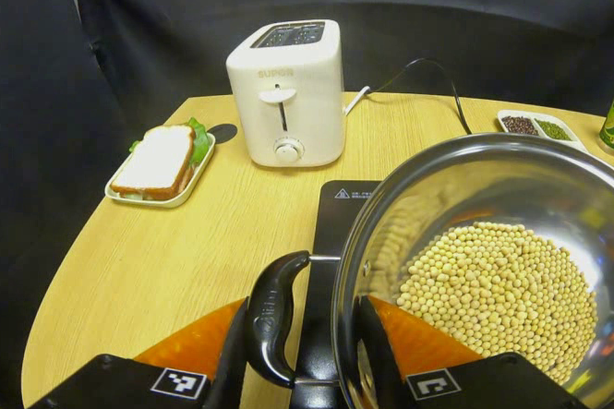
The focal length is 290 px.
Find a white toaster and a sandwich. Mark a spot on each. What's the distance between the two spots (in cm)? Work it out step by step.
White toaster: at (287, 61), depth ≈ 25.7 cm
Sandwich: at (168, 153), depth ≈ 33.0 cm
Difference across the image ≈ 17.9 cm
Depth difference = 33.0 - 25.7 = 7.3 cm
Straight-line distance = √(difference across the image² + depth difference²) = √(17.9² + 7.3²) = 19.3 cm
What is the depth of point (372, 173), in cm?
34.7
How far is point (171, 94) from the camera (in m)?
0.573
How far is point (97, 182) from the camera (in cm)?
54.8
